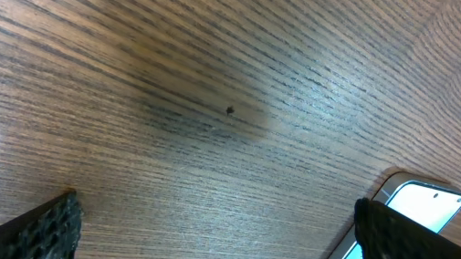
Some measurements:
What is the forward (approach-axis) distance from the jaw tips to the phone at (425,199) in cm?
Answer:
5.2 cm.
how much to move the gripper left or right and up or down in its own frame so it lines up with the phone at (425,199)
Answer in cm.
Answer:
Right by 11.1 cm, down by 4.3 cm.
